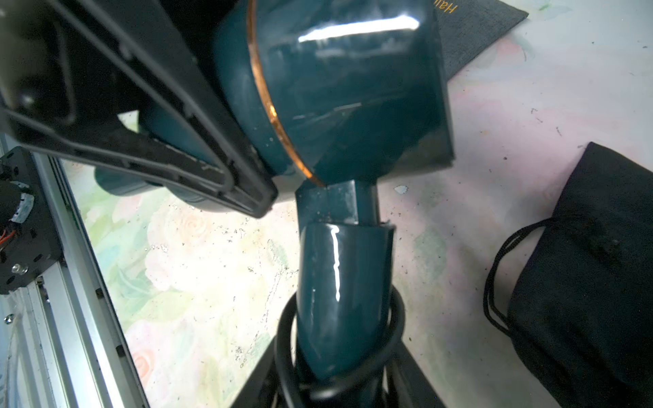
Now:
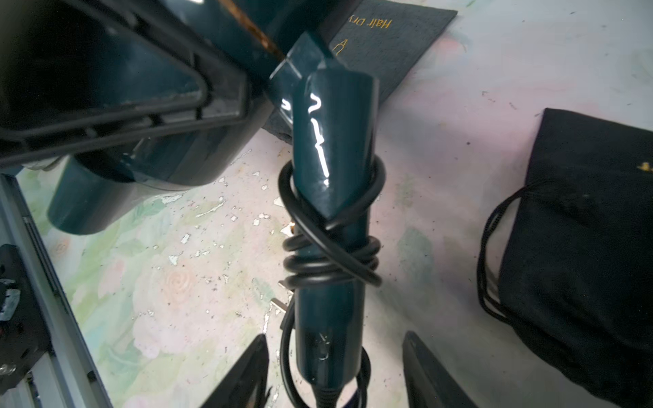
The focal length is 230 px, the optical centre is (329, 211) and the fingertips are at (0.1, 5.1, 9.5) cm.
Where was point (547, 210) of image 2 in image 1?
[572, 245]
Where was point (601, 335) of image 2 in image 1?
[600, 368]
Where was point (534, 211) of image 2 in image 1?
[558, 242]
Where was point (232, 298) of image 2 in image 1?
[246, 253]
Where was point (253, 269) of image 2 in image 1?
[271, 230]
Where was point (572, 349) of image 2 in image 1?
[568, 373]
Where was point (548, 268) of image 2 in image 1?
[563, 298]
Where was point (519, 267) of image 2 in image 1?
[534, 291]
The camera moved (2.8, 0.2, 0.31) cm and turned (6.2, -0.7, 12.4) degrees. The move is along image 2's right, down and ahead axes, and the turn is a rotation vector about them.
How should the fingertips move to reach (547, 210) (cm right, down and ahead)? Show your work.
Match in image 1: (572, 245)
Lens distortion: small
Without the rotation = (572, 245) rotated by (-6.2, 0.7, -12.4) degrees = (585, 216)
Shift in x = 585 - 547 = 38 px
Pixels from centre = 585 - 329 = 256 px
Depth = (focal length * move right - pixels from centre * move ahead) / shift = (230 * 2.8 - 256 * 0.31) / 38 = (644 - 79.36) / 38 = 564.64 / 38 = 14.9 cm
Right of the camera = (x - centre x) * depth / focal length = (547 - 329) * 14.9 / 230 = 14.1 cm
Down from the camera = (y - centre y) * depth / focal length = (210 - 211) * 14.9 / 230 = -0.1 cm
From the fingertips = (right, down, depth) - fingertips = (14.1, -0.1, 14.9) - (0.1, 5.1, 9.5) = (14.0, -5.2, 5.4) cm
Between the fingers? no
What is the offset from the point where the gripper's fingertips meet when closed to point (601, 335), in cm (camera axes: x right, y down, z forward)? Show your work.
Match in image 1: (600, 368)
Lens distortion: small
Without the rotation = (600, 368) rotated by (-6.2, 0.7, -12.4) degrees = (659, 340)
Shift in x = 659 - 601 = 58 px
Pixels from centre = 659 - 329 = 330 px
Depth = (focal length * move right - pixels from centre * move ahead) / shift = (230 * 2.8 - 330 * 0.31) / 58 = (644 - 102.3) / 58 = 541.7 / 58 = 9.3 cm
Right of the camera: about 11.1 cm
Down from the camera: about 4.7 cm
From the fingertips = (right, down, depth) - fingertips = (11.1, 4.7, 9.3) - (0.1, 5.1, 9.5) = (11.0, -0.4, -0.2) cm
Between the fingers? no
